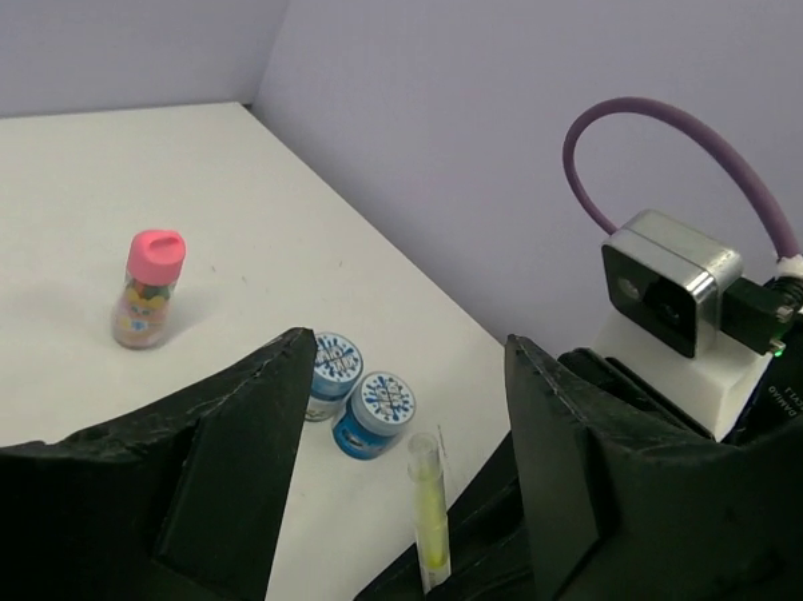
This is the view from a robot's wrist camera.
Q1. Tell me if the pink-capped little bottle is further right than the fingers. (Y/N)
A1. N.

Q2. Which direction and how far sideways to align the fingertips with the yellow pen in mm?
A2. 6 mm right.

Q3. In gripper-forward terms, how far away is the pink-capped little bottle from the tips in mm?
A3. 203 mm.

